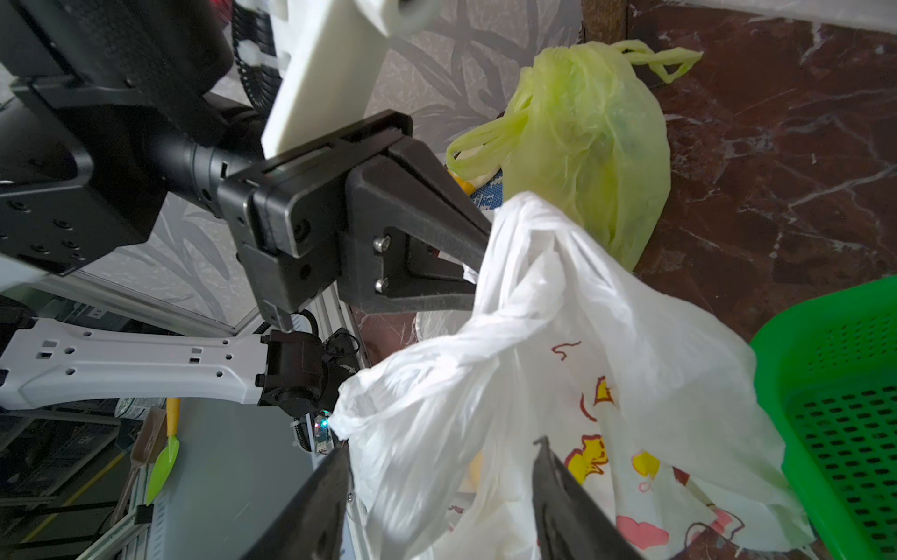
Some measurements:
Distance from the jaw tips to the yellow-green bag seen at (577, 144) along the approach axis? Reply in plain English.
I'd say 0.269 m.
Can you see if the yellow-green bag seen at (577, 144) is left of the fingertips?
No.
